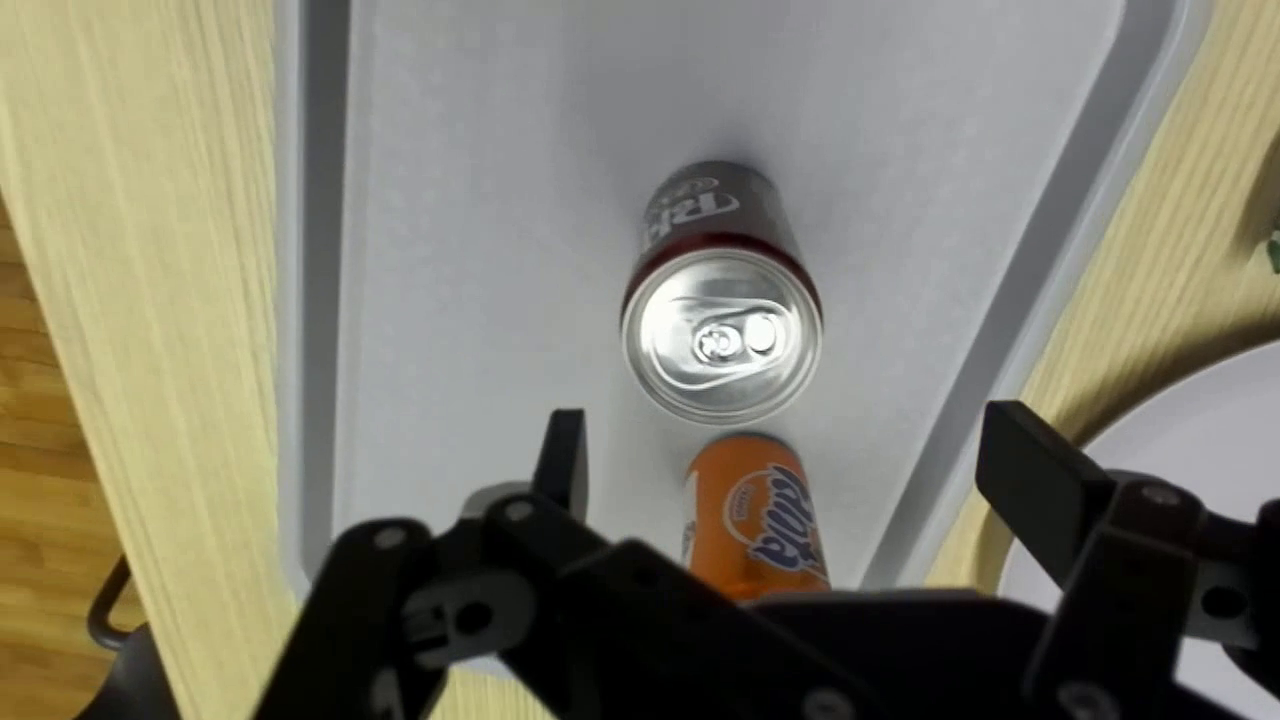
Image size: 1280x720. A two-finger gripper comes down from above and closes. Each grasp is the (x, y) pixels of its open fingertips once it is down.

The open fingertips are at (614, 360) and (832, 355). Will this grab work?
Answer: Yes

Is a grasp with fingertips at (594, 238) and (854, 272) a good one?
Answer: Yes

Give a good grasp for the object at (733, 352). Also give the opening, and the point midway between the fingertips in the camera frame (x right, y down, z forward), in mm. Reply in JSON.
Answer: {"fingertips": [[595, 300], [844, 294]], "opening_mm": 77, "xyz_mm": [22, -17, 227]}

